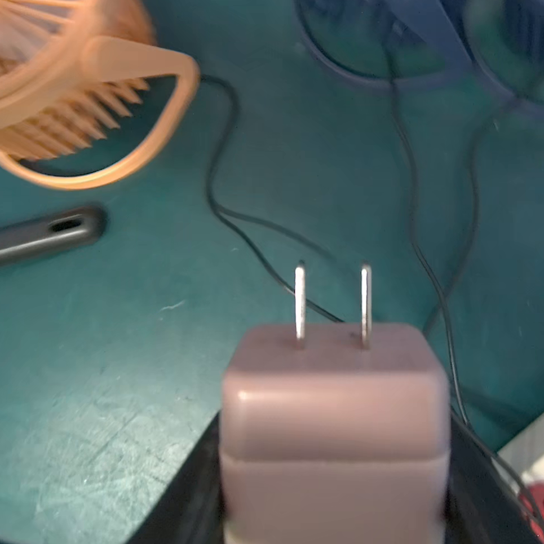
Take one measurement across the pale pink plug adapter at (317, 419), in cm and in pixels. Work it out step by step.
Physical size ≈ 3.9 cm
Opposite edges: (221, 419), (449, 419)
Size in pixels = 449 − 221 = 228 px
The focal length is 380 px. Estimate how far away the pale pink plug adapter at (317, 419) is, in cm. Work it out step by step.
Distance from the camera = focal length × physical size / size in pixels = 380 × 3.9 / 228 = 6.5 cm
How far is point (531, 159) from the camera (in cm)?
26.5
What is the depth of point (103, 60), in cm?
19.2
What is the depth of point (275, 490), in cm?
6.3
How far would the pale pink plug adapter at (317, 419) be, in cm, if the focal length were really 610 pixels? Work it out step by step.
Distance from the camera = focal length × physical size / size in pixels = 610 × 3.9 / 228 = 10.4 cm
